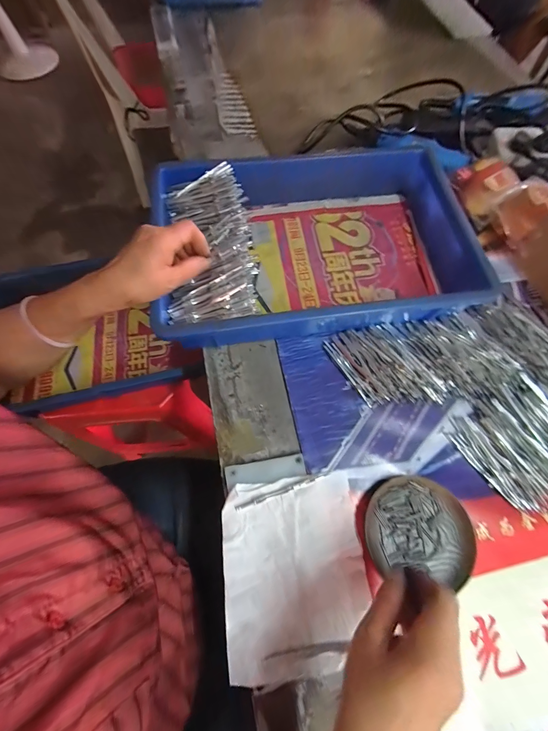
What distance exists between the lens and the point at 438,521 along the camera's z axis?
324 mm

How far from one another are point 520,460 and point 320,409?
0.789ft

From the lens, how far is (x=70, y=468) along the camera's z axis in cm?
28.6

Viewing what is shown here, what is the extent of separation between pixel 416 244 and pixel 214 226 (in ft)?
1.084

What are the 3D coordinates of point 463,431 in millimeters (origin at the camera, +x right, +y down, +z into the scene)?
(241, 84, 363)

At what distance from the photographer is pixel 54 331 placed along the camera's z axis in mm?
317

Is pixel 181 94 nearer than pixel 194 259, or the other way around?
pixel 194 259

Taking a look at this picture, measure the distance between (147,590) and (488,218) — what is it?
70.3 centimetres

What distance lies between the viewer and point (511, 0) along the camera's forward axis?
101.2 cm

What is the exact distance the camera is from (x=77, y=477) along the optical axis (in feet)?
0.947

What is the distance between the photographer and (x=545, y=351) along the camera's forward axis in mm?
392

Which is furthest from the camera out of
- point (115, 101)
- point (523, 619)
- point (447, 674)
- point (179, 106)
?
point (115, 101)

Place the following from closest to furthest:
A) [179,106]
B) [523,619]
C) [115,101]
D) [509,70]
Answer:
[523,619], [179,106], [509,70], [115,101]

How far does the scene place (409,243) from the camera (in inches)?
18.67

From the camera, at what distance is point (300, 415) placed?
36.9cm

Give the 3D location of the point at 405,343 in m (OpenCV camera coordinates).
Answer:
(0.179, -0.030, 0.389)

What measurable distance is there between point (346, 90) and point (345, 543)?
943 mm

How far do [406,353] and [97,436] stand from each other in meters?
0.703

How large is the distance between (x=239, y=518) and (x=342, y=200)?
52.7cm

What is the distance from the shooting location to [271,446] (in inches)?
14.01

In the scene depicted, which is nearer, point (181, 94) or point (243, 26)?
point (181, 94)

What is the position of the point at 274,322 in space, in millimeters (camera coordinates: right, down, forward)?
(0, -51, 337)
